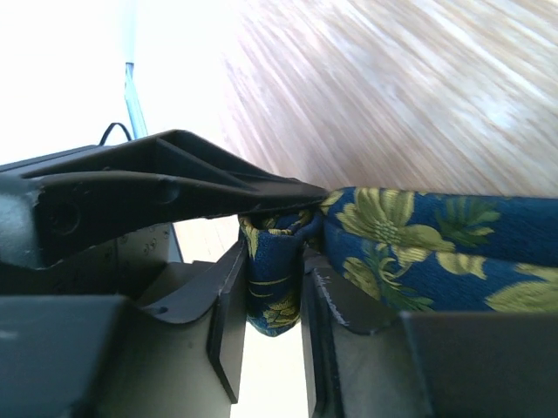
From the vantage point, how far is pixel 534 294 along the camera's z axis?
0.094 metres

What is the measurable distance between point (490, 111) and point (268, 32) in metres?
0.147

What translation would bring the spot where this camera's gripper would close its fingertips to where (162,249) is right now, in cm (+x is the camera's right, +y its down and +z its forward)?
(-5.9, 0.3, 2.9)

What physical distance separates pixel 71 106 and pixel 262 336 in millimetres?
685

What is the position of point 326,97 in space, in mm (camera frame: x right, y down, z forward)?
(22, -53, 164)

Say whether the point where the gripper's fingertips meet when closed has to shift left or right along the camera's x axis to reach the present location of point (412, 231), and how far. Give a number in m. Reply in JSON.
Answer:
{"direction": "right", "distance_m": 0.052}

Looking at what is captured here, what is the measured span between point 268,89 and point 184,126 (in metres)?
0.189

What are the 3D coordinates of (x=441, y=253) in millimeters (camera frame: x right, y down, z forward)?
(55, 16, 117)

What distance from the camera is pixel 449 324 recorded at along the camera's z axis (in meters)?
0.034

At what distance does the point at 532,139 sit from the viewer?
0.092 m

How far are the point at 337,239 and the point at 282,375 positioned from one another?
12.2cm

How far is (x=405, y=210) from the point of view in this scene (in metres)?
0.126

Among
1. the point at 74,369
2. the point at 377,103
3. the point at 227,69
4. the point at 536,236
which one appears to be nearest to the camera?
the point at 74,369

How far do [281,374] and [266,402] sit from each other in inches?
1.56

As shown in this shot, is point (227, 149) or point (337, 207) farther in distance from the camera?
point (227, 149)

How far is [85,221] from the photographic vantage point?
94mm

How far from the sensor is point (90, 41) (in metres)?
0.617

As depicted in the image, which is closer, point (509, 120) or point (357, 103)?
point (509, 120)

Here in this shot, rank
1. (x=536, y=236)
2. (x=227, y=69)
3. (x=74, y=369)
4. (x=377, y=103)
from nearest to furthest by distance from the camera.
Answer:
(x=74, y=369)
(x=536, y=236)
(x=377, y=103)
(x=227, y=69)

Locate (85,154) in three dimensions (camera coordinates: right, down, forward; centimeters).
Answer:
(-6.2, -1.7, 10.8)

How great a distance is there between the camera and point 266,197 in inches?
5.62

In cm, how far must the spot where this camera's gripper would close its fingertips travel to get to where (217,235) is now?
17.0

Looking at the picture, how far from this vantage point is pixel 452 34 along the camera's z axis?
108 millimetres

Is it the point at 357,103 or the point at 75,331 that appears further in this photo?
the point at 357,103

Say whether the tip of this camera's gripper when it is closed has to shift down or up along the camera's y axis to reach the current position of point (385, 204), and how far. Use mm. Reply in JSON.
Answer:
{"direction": "up", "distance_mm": 20}

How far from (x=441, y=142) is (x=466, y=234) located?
32mm

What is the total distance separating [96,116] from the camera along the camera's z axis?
73.5cm
